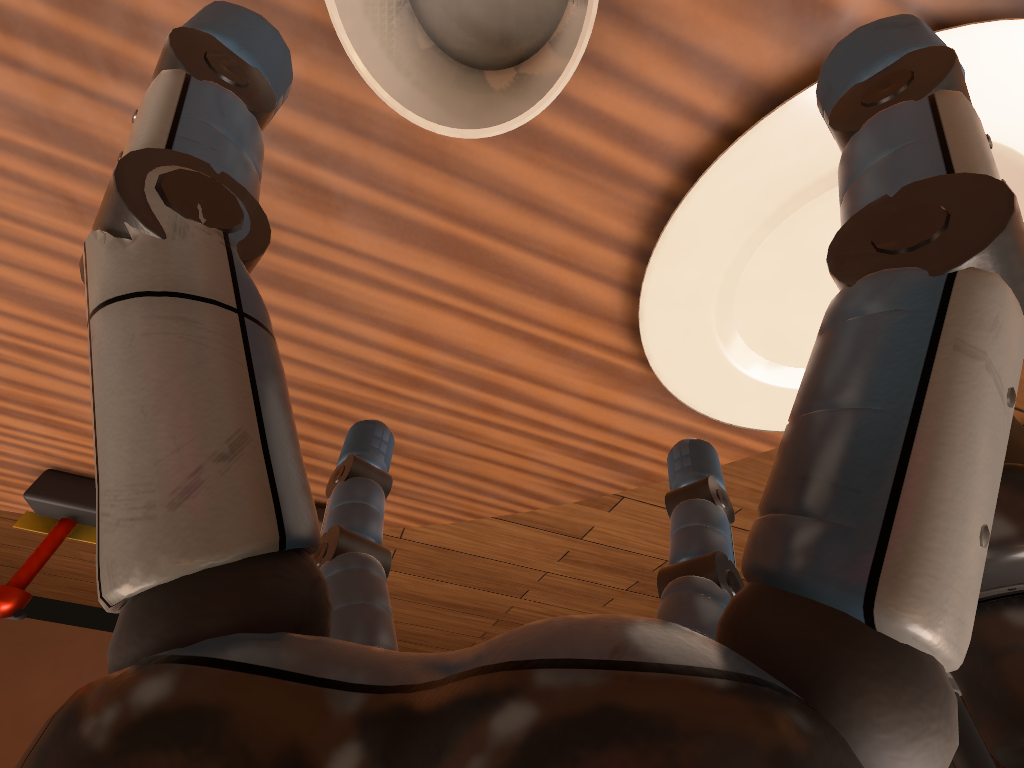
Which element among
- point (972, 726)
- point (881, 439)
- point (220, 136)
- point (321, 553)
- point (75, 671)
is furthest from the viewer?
point (75, 671)

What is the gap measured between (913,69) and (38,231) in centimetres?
44.5

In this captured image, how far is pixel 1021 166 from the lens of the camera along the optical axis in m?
0.229

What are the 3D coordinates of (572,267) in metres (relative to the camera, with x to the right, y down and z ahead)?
(0.038, -0.074, 0.299)

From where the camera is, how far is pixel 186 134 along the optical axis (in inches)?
2.54

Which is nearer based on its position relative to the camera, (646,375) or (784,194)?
(784,194)

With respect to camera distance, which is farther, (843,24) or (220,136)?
(843,24)

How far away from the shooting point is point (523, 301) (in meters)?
0.319

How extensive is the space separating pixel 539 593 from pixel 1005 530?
8.059 feet

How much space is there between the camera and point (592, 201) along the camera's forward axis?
0.268 m

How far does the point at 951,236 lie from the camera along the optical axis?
52 mm

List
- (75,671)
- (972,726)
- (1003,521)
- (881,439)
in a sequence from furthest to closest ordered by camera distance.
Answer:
(75,671) → (972,726) → (1003,521) → (881,439)

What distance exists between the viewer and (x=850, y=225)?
6.2 cm

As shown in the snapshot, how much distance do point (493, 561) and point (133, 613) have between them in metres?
2.449

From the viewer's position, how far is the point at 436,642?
331.3cm

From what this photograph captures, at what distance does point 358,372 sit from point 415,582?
250.4 cm

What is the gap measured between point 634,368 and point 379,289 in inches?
7.62

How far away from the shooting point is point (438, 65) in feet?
0.667

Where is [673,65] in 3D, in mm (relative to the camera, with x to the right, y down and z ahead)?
(76, -149, 220)

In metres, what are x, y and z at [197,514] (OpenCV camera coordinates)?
(-0.029, 0.012, 0.043)

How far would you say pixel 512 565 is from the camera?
7.708 feet

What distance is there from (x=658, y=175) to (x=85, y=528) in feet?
2.233

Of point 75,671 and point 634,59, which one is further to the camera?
point 75,671
